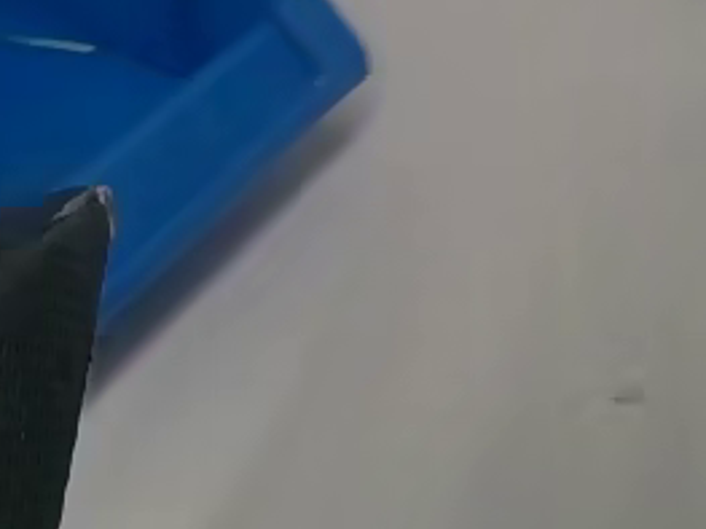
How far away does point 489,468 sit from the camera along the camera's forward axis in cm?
21.7

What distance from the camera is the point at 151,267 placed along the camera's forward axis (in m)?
0.24

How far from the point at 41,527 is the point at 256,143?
0.561ft

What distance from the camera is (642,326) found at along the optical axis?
0.23 m

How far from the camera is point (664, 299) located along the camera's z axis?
234mm

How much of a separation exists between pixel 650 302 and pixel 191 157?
0.354ft

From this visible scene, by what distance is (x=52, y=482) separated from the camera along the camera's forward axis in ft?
0.29

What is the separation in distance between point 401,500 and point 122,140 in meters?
0.10

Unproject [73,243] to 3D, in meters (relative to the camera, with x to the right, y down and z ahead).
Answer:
(-0.025, -0.002, 0.095)

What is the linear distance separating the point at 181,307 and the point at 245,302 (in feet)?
0.05

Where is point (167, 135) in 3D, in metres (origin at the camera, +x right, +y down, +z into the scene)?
(-0.042, -0.029, 0.240)

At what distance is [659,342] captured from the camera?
0.745 ft

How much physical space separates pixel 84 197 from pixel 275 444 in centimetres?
13.8

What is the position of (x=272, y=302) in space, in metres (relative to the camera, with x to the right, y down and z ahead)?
(-0.019, 0.008, 0.252)

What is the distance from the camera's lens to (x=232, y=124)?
0.25 m

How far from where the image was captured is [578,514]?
0.678 feet

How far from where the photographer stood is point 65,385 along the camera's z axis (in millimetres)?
94
